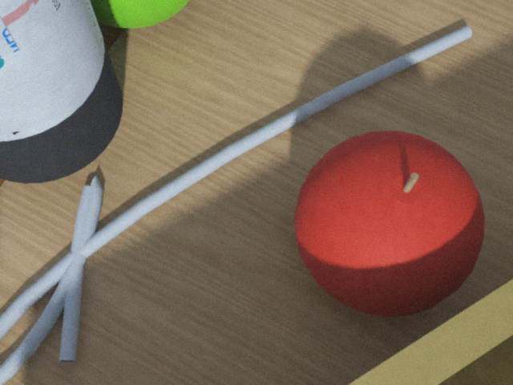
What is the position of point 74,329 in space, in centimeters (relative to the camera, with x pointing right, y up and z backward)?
(-7.2, -5.4, -23.8)

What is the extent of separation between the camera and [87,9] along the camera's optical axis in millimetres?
221

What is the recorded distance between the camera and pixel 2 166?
0.828ft

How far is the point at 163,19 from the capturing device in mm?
282

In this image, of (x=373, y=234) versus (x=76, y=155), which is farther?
(x=76, y=155)

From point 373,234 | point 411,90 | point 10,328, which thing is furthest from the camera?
point 411,90

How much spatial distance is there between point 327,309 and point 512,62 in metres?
0.155

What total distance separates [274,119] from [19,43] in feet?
0.408

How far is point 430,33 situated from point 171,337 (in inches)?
7.61

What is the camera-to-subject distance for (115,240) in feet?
0.845

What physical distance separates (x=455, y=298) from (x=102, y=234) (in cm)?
14.9

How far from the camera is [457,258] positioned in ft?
0.657

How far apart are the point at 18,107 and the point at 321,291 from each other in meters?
0.137

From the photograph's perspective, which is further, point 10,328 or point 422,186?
point 10,328

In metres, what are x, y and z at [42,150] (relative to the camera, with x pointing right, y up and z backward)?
(-0.086, 0.017, -0.243)

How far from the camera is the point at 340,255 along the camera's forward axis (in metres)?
0.202

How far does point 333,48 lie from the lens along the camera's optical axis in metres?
0.298

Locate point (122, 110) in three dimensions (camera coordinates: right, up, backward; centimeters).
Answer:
(-6.3, 3.8, -28.2)

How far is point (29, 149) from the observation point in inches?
9.43

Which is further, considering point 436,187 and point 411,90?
point 411,90

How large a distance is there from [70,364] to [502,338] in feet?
0.526

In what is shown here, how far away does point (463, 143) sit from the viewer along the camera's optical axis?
278mm

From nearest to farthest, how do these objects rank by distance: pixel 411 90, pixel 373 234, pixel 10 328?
pixel 373 234 < pixel 10 328 < pixel 411 90
